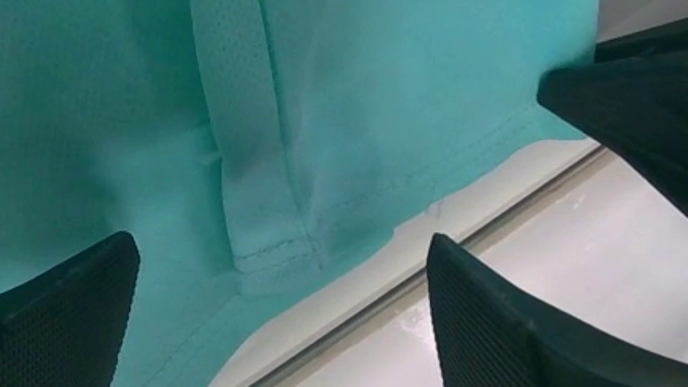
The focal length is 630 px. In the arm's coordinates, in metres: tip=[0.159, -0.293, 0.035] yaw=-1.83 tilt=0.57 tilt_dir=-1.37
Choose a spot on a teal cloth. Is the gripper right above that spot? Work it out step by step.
Teal cloth: pixel (230, 23)
Where the gripper would land: (254, 211)
Gap right in the picture ~ -0.003 m
Gap up in the picture ~ 0.052 m
Picture right, in the arm's axes = (cos(yaw), sin(yaw)) = (cos(-1.83), sin(-1.83)) = (-0.256, -0.967)
Picture up, in the arm's axes = (-sin(yaw), cos(yaw)) = (0.967, -0.256)
Move = gap right * picture right + gap up * picture up = -0.003 * (-0.256, -0.967) + 0.052 * (0.967, -0.256) = (0.051, -0.010) m
Target = tip + move = (0.159, -0.293) + (0.051, -0.010) = (0.210, -0.303) m
Length of the move = sqrt(0.051**2 + (-0.010)**2) = 0.052 m
Lined up (within 0.02 m)? 0.052 >= 0.02, so no
